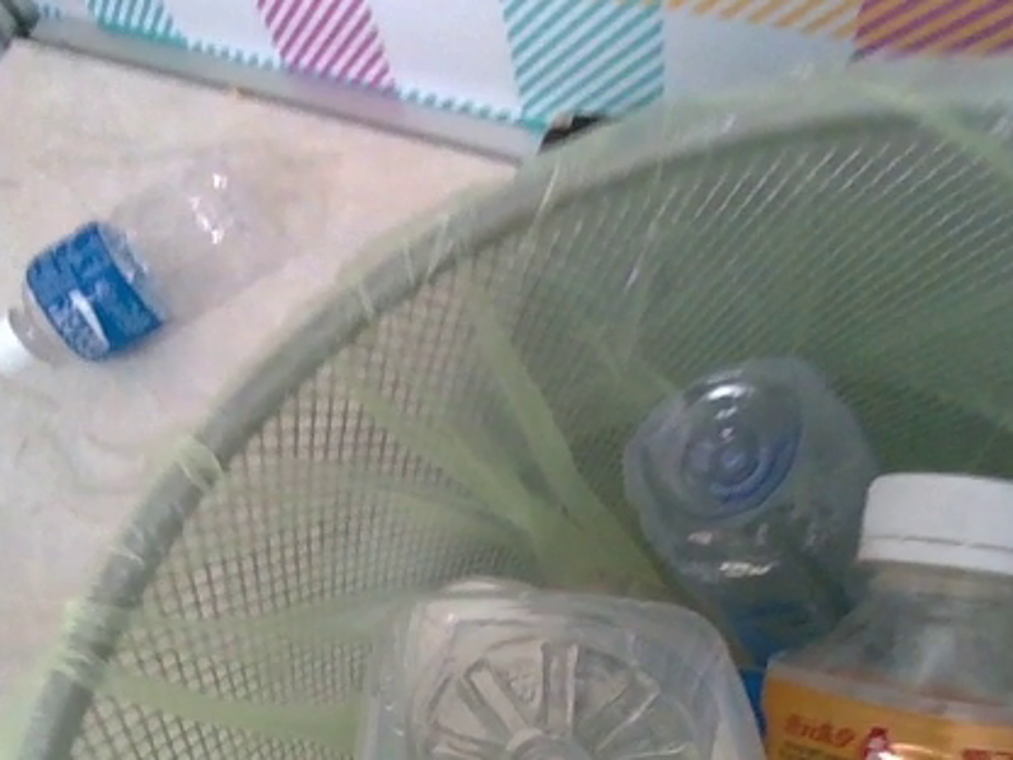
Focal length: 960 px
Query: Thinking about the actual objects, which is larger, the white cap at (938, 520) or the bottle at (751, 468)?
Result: bottle
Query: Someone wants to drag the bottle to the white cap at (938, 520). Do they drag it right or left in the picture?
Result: right
